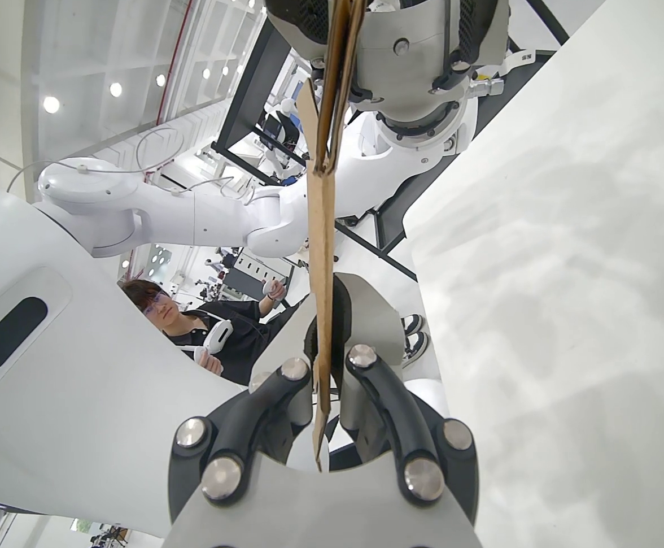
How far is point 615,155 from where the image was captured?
9.65 inches

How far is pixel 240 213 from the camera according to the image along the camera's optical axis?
440 millimetres

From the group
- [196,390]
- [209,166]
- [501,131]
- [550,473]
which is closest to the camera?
[550,473]

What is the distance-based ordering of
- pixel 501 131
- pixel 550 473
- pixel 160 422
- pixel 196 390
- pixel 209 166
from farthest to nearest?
pixel 209 166
pixel 501 131
pixel 196 390
pixel 160 422
pixel 550 473

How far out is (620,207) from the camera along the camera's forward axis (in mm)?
224

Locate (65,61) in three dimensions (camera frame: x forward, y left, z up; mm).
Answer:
(2814, 2975, 2365)

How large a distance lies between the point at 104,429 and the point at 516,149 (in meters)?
0.57

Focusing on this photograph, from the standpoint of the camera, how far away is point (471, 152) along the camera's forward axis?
45.0 cm

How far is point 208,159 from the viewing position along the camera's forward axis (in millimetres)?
4692

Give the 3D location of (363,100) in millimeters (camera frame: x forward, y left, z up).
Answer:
(182, -21, 114)

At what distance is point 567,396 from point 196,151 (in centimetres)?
553.7

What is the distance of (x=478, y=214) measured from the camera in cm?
37.0

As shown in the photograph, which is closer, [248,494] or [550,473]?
[248,494]

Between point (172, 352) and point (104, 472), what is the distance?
130mm

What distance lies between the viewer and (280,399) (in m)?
0.07

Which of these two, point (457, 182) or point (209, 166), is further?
point (209, 166)

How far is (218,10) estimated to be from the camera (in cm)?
406.9

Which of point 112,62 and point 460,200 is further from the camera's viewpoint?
point 112,62

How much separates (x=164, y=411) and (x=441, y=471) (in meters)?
0.33

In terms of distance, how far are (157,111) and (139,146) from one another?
998mm

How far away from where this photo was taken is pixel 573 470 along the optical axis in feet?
0.57

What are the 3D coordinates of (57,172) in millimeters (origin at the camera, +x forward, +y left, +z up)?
(341, 356, 131)

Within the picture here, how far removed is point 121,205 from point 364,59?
386 mm
